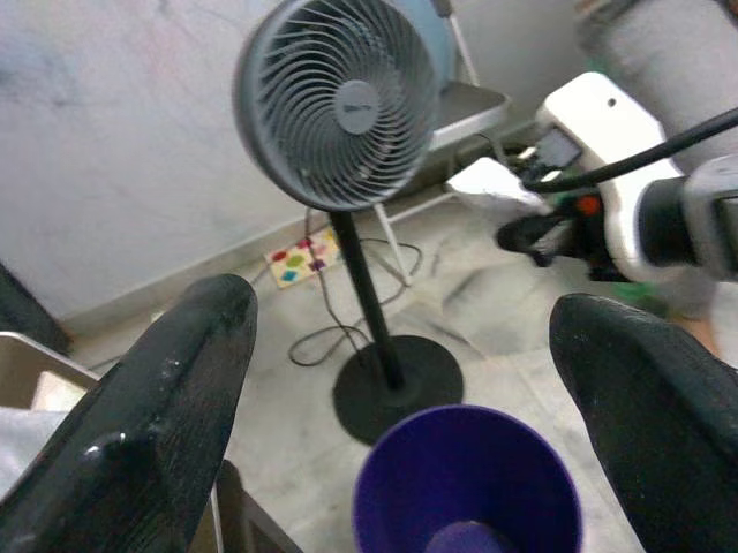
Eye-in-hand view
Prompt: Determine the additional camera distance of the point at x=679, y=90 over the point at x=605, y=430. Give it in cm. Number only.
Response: 65.6

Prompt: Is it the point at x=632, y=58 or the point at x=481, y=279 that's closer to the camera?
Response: point at x=632, y=58

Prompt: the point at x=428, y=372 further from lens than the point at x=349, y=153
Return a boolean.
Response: True

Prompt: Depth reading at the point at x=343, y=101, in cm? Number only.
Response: 55.0

